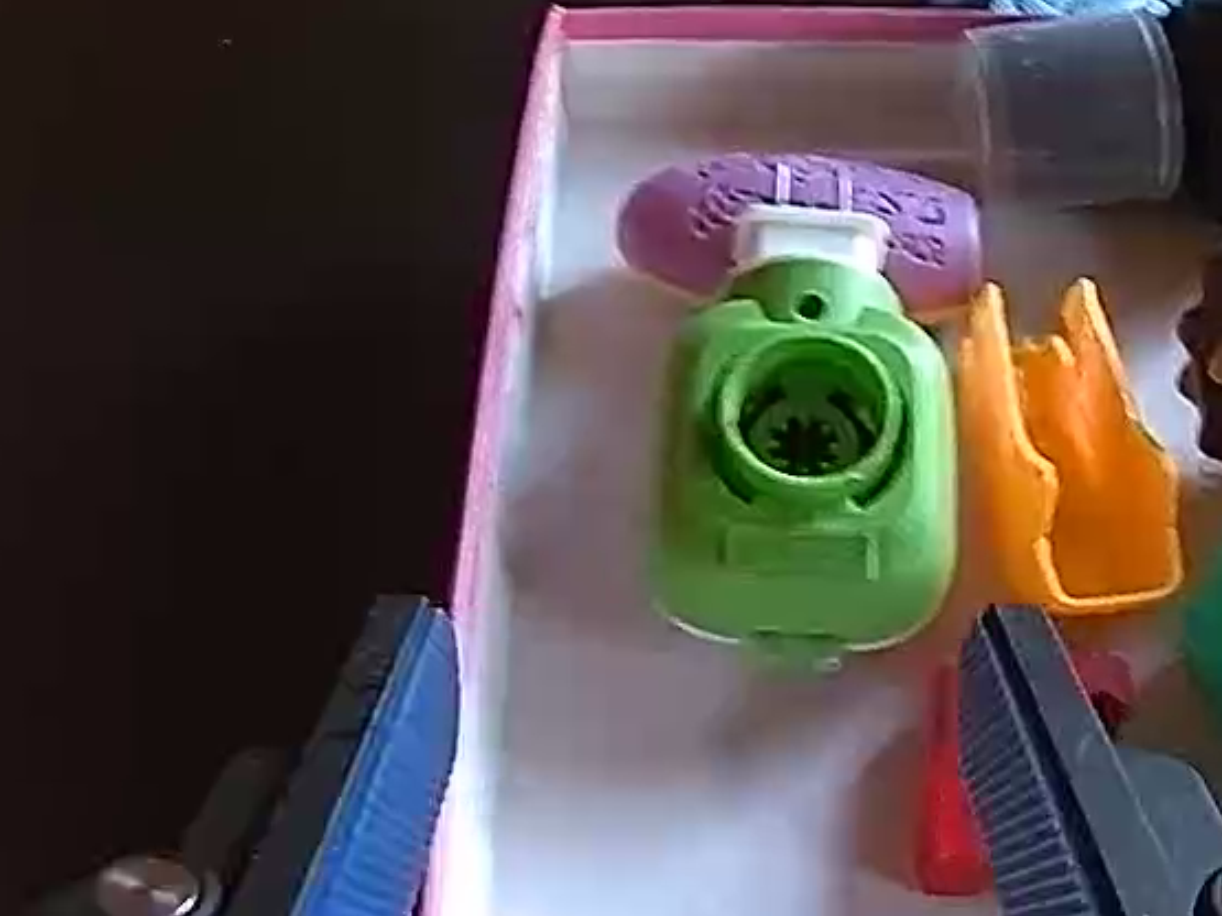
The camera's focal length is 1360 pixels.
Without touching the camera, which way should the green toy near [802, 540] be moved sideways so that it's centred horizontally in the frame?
left
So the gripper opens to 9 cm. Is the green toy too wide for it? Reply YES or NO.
NO.
